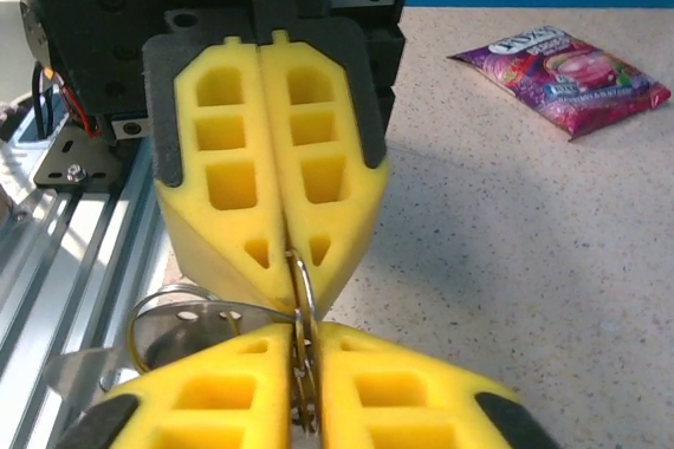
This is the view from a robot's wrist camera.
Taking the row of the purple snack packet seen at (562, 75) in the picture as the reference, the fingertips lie below it.
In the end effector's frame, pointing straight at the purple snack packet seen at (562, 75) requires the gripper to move down.
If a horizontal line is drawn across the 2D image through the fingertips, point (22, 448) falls below it.
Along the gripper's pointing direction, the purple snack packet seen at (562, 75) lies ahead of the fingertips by 0.37 metres.
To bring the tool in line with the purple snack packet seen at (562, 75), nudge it right.
